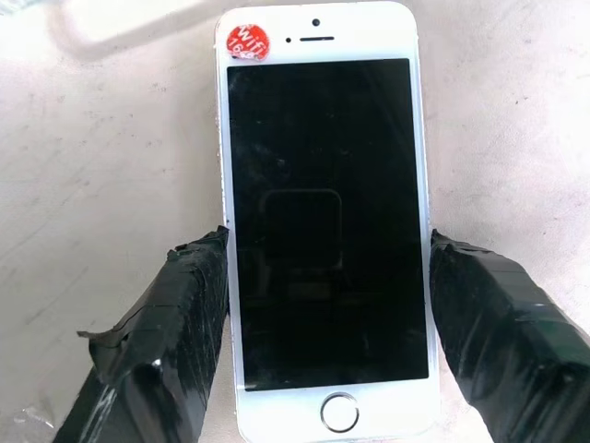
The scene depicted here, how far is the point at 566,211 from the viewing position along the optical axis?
10.4 cm

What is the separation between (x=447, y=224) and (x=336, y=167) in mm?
38

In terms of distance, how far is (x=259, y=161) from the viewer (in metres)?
0.095

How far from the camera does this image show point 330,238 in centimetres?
9.4

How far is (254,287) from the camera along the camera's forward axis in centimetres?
9.3

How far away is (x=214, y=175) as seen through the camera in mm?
107

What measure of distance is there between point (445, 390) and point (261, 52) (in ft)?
0.351

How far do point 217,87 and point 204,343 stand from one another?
6.3 centimetres

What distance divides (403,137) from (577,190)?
0.186ft

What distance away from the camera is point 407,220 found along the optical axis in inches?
3.69

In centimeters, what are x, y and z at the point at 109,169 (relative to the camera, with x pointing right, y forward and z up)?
(-5.3, 10.6, 1.5)

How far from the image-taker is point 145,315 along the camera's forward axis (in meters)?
0.063

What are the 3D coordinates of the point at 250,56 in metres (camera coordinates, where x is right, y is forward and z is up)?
(-0.010, 0.095, 0.043)

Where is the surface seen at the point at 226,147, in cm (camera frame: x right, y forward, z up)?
(-1.7, 9.4, 1.9)

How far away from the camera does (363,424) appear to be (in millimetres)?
90

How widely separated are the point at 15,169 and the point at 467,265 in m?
0.124

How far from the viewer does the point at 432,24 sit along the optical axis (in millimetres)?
107

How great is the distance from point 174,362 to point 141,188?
62mm
